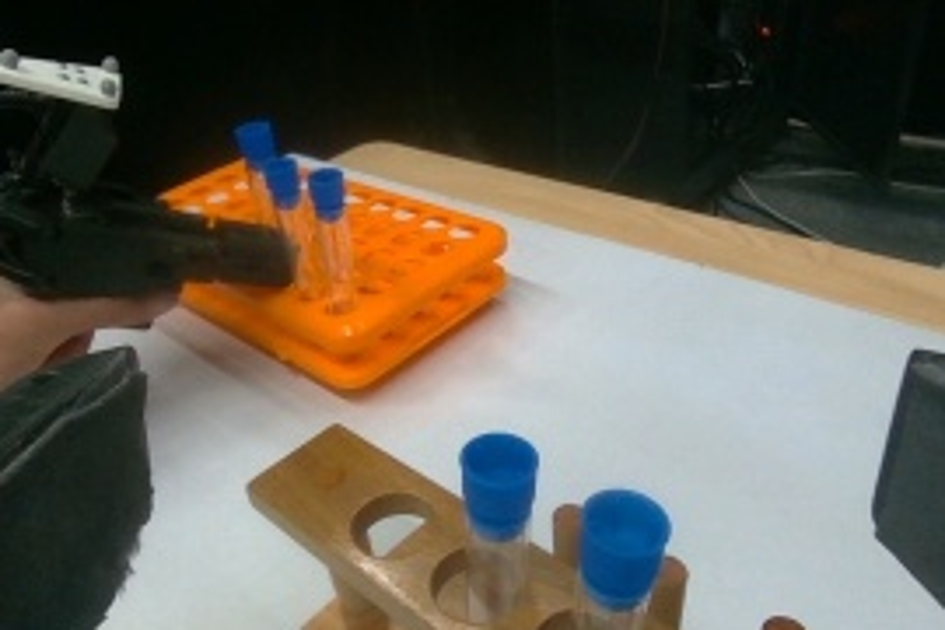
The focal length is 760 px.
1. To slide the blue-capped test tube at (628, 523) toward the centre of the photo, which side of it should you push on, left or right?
right
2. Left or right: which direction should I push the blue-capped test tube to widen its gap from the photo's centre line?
right
